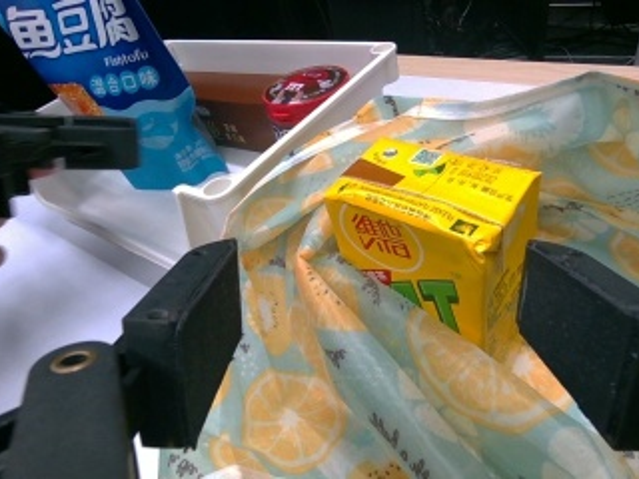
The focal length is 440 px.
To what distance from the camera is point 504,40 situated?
1.774m

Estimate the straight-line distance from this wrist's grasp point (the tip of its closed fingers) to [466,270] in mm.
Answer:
36

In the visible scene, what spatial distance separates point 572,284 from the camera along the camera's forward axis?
7.8 cm

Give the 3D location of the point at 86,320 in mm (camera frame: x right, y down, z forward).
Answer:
(-158, 55, 302)

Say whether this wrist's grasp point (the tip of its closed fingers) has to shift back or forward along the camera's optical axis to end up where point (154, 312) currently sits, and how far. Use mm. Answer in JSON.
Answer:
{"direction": "back", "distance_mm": 41}

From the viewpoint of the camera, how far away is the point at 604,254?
0.762 feet

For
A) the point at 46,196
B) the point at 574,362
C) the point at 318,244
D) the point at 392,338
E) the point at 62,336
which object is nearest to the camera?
the point at 574,362

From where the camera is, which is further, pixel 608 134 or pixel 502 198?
pixel 608 134

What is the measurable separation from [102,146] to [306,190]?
0.119m

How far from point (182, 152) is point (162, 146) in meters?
0.016

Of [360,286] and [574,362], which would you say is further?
[360,286]

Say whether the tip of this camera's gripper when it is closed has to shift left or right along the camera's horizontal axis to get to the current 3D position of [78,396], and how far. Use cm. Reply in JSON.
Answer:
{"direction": "left", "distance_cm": 4.5}

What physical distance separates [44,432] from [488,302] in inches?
4.75

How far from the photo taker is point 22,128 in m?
0.232

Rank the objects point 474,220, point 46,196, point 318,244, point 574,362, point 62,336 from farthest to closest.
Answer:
point 46,196 > point 62,336 > point 318,244 > point 474,220 > point 574,362

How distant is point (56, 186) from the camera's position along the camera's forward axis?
412 millimetres

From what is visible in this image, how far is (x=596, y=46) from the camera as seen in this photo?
1650 millimetres

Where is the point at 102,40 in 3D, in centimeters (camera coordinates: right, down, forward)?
(-15.7, -14.4, 32.1)

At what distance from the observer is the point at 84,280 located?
33.5 cm

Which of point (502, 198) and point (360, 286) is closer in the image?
point (502, 198)

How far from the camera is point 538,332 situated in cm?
8.9

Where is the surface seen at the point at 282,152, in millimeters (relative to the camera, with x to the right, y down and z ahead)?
(-20, -49, 246)

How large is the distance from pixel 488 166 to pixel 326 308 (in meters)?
0.072

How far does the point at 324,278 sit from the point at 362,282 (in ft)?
0.050

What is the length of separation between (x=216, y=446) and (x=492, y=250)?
0.415ft

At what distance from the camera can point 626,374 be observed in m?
0.066

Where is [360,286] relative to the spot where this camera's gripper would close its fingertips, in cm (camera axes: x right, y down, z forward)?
(0.1, 1.1, 5.1)
